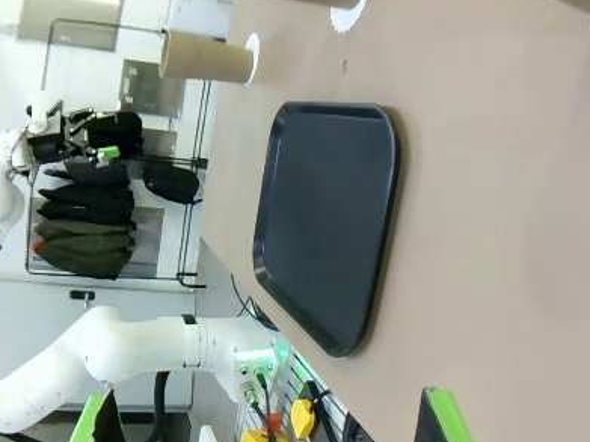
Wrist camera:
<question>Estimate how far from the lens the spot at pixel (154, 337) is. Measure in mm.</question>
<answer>around 982 millimeters</answer>
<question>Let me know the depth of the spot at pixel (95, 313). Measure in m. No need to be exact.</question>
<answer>around 0.98 meters</answer>
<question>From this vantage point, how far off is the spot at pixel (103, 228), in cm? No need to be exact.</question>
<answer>around 400 centimeters</answer>
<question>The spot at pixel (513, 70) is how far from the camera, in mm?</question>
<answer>around 375 millimeters</answer>
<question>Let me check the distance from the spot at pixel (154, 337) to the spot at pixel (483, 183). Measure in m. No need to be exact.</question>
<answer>around 0.75 meters</answer>
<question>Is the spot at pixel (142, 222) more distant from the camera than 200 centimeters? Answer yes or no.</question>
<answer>yes</answer>
